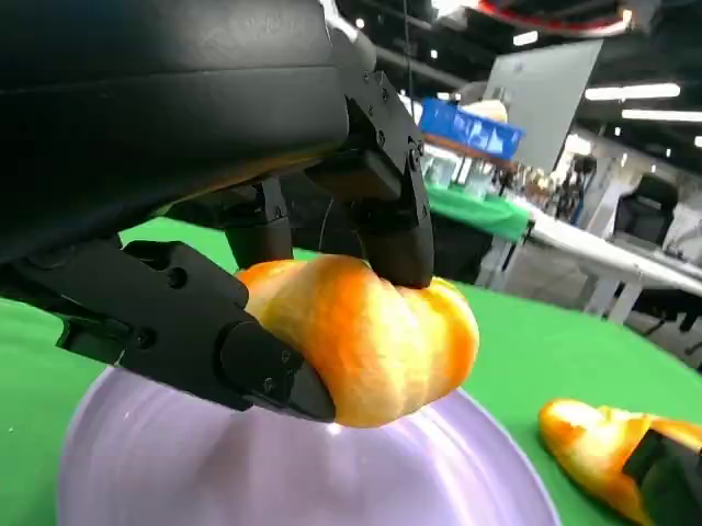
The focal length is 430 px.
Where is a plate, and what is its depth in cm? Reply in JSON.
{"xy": [165, 471], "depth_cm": 16.5}
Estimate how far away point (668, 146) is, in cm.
486.9
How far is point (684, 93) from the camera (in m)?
4.684
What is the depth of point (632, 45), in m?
4.698
